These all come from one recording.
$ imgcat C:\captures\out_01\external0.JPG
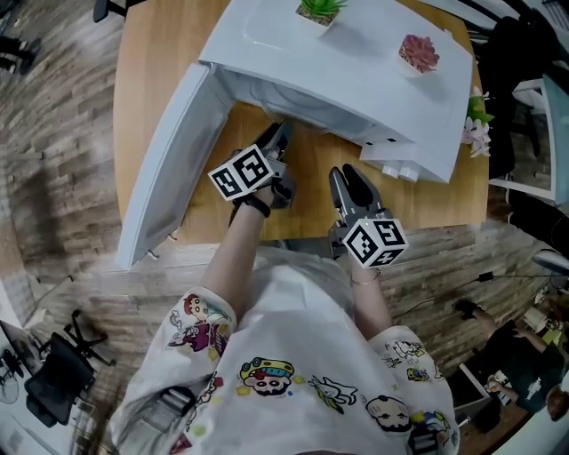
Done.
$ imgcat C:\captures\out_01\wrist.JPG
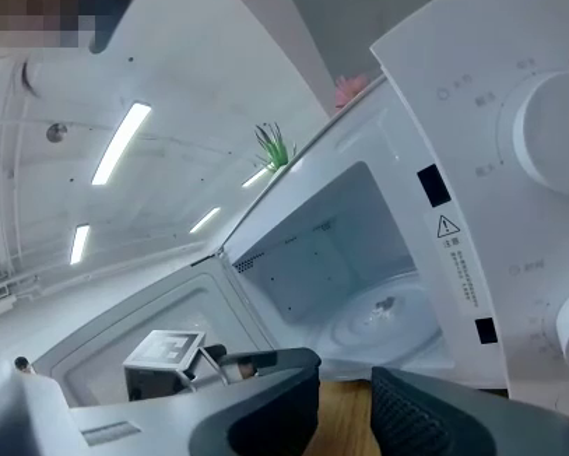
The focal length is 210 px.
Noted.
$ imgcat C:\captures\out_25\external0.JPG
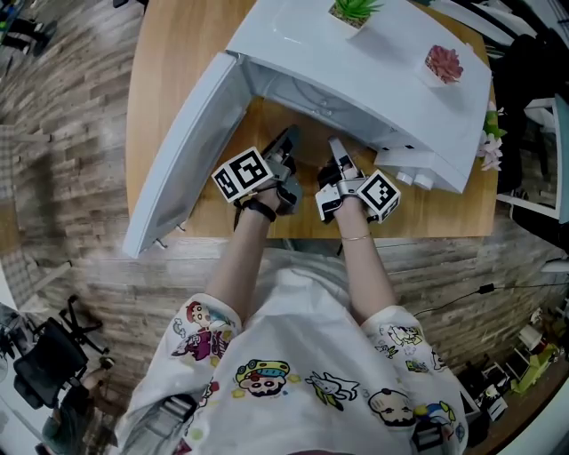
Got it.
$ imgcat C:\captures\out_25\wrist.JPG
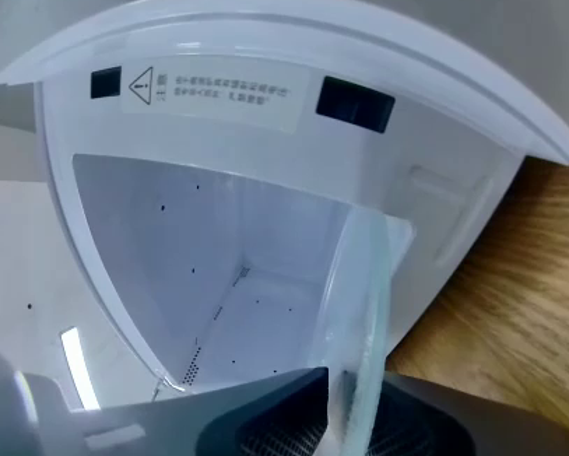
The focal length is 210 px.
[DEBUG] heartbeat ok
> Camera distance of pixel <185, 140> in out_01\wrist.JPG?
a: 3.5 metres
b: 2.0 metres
a: 3.5 metres
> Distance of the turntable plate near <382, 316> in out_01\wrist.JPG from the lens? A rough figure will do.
0.3 metres
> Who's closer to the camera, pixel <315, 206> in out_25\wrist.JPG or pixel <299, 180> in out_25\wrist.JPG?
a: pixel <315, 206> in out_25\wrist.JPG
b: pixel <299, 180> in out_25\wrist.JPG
b: pixel <299, 180> in out_25\wrist.JPG
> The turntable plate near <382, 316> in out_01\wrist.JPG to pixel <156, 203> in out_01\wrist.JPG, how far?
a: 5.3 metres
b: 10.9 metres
a: 5.3 metres
